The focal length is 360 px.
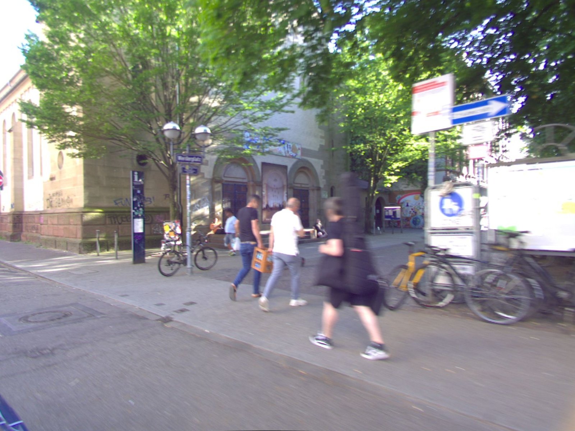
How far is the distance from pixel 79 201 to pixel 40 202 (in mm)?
6939

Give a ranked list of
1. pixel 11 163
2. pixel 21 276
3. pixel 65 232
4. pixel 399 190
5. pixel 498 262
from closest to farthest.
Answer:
pixel 498 262 < pixel 21 276 < pixel 65 232 < pixel 11 163 < pixel 399 190

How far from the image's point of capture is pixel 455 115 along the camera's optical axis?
5.59 m

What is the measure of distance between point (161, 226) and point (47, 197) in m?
5.62

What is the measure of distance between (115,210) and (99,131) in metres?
3.65

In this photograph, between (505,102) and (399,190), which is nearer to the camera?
(505,102)

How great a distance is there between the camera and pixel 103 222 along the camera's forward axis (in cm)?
1387

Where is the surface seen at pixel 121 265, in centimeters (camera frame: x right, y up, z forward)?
(-466, -137, 983)

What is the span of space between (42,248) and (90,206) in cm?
319

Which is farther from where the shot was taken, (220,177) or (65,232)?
(220,177)

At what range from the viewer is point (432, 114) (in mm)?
5853

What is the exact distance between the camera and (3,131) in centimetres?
2381

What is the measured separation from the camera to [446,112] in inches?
222

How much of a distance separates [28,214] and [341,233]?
21.8m

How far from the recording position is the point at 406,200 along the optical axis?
34.3 meters

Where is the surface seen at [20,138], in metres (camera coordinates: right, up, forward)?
(-15.72, 4.43, 20.38)

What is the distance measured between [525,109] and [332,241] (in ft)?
11.3

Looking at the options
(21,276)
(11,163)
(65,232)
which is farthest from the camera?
(11,163)

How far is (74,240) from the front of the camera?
43.9 ft

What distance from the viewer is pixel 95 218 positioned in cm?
1366

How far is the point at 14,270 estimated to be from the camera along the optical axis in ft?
30.9

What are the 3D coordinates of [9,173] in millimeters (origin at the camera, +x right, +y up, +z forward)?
(-18267, 2695, 22696)

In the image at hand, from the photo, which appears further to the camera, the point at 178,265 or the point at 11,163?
the point at 11,163
